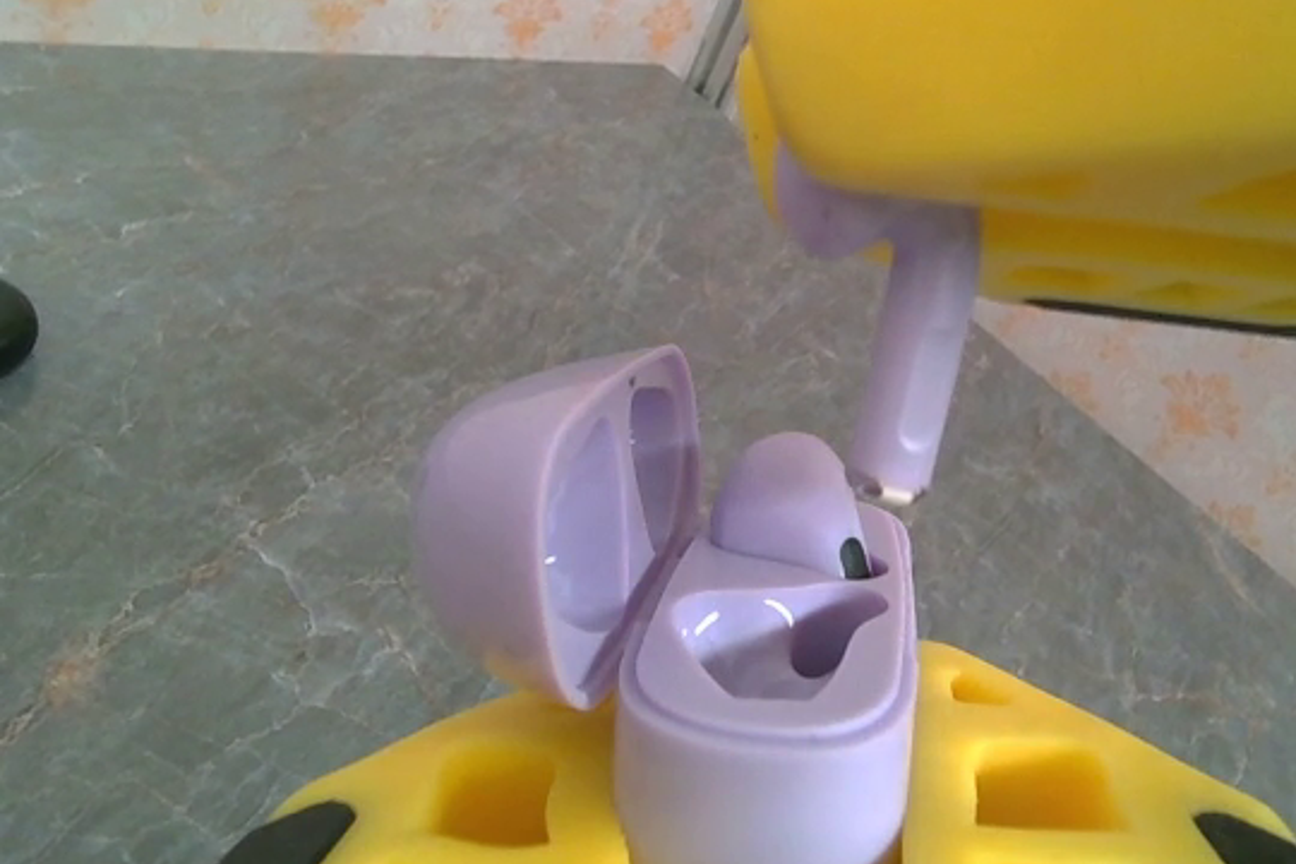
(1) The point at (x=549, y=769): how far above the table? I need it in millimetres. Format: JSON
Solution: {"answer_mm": 214}
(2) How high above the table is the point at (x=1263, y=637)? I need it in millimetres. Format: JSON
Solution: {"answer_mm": 0}
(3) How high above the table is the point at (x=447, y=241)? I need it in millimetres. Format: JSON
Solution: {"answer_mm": 0}
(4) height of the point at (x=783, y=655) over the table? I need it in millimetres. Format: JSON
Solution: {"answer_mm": 224}
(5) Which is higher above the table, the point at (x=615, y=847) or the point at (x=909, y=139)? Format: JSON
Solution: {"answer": "point at (x=909, y=139)"}
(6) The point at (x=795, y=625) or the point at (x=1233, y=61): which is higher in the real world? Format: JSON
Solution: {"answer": "point at (x=1233, y=61)"}
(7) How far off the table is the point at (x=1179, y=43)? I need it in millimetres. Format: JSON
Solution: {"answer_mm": 274}
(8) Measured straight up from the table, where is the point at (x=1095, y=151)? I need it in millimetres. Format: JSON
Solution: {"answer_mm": 268}
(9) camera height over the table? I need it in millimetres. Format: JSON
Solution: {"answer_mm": 278}
